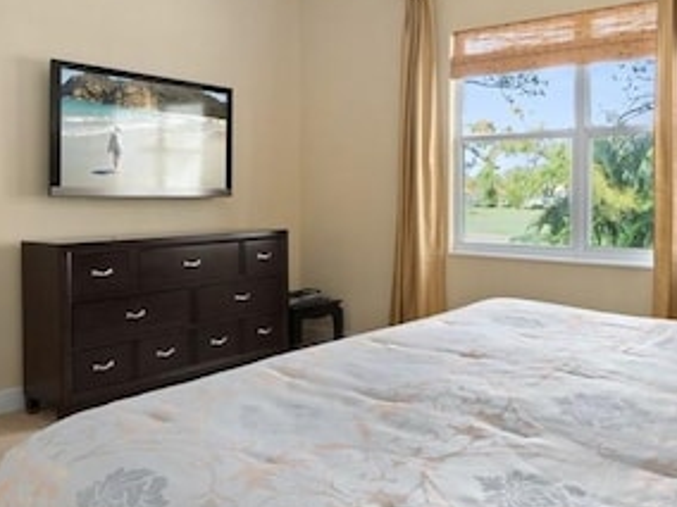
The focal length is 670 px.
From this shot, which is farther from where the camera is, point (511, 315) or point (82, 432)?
point (511, 315)

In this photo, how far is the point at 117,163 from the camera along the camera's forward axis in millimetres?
4152

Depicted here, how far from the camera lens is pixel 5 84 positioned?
3.73 m

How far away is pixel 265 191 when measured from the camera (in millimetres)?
5097

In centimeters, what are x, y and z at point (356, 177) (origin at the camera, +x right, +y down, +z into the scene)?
(14, -57, 493)

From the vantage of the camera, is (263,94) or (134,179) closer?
(134,179)

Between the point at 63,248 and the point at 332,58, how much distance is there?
248 centimetres

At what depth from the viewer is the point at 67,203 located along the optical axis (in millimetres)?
4045

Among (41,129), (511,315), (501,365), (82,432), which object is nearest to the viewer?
(82,432)

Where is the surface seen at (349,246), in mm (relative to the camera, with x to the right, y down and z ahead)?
(95, -65, 5009)

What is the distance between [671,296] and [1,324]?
356cm

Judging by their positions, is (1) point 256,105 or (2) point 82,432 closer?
(2) point 82,432

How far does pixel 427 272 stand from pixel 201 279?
1.43 m

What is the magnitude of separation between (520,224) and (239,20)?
8.10ft

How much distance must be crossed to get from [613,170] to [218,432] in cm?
318

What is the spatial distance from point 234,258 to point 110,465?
311 centimetres

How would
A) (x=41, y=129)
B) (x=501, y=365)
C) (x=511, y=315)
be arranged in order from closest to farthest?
(x=501, y=365), (x=511, y=315), (x=41, y=129)

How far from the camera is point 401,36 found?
4.53 meters

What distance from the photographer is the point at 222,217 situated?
191 inches

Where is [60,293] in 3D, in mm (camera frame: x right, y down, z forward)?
(-1386, 191, 3552)

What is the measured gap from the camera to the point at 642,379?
1633mm

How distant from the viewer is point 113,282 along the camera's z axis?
3.70 metres

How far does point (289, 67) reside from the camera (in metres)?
5.18
